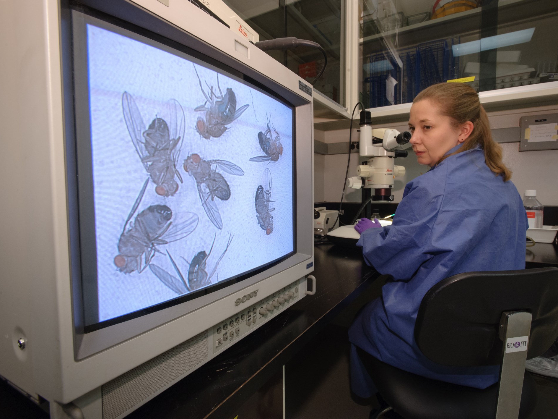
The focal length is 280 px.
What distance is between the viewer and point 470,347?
0.68 meters

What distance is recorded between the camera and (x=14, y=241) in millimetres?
327

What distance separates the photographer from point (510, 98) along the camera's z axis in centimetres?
142

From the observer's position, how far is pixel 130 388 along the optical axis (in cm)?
36

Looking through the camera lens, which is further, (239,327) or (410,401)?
(410,401)

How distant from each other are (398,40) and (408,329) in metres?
1.85

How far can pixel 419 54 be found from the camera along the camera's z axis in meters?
1.78

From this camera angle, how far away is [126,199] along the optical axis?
1.16 ft

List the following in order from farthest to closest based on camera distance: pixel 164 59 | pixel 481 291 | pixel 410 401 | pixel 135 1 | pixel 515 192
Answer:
pixel 515 192 > pixel 410 401 > pixel 481 291 > pixel 164 59 > pixel 135 1

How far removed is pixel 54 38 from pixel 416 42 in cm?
216

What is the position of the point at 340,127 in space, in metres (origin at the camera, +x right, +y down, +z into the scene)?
(0.43, -0.57, 1.97)

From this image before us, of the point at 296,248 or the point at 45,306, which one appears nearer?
the point at 45,306

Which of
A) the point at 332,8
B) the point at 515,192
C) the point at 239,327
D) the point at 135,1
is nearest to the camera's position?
the point at 135,1

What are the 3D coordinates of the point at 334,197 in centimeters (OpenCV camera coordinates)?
(41, -9, 206)

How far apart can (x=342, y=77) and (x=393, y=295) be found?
1.33 meters

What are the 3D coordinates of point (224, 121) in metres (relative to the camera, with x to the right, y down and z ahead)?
(-0.10, -0.15, 0.49)

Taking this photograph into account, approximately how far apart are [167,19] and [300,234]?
52cm

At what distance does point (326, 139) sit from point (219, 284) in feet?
5.81

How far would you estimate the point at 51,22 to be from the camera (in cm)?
26

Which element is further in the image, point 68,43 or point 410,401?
point 410,401

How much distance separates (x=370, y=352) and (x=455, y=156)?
0.72 m

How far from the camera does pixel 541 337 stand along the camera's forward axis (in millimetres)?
738

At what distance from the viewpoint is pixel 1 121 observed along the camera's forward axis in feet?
1.06
